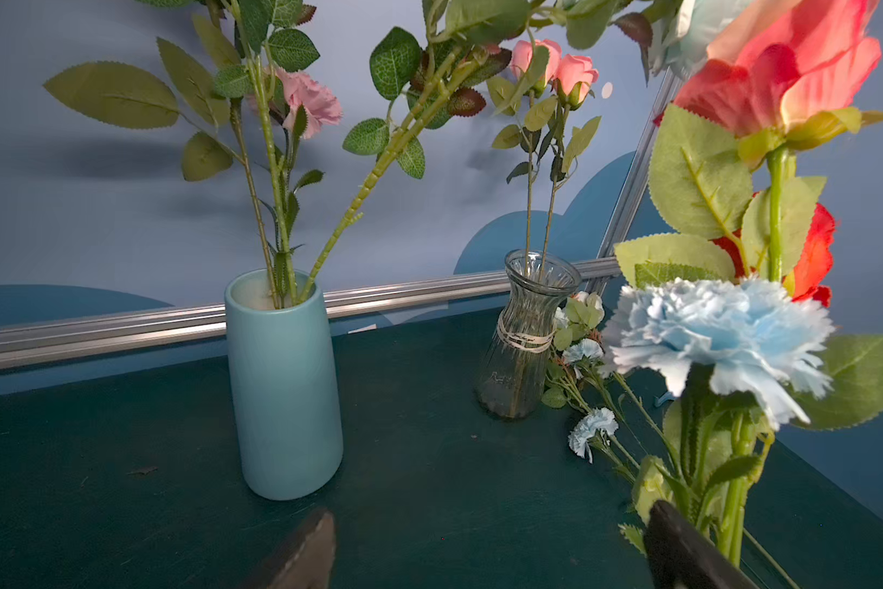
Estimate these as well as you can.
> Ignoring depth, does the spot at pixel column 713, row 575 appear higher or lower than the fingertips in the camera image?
lower
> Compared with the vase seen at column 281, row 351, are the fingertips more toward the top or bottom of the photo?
bottom
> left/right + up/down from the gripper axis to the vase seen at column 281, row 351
left: 16.5 centimetres / down: 7.6 centimetres
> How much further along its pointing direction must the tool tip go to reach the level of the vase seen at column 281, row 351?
17.8 centimetres
